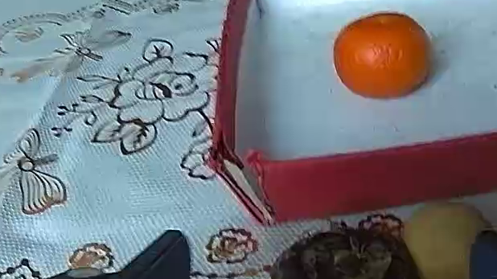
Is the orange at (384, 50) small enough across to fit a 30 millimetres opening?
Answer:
No.
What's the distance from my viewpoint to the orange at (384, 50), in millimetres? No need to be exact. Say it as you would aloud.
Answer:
Two hundred sixty millimetres.
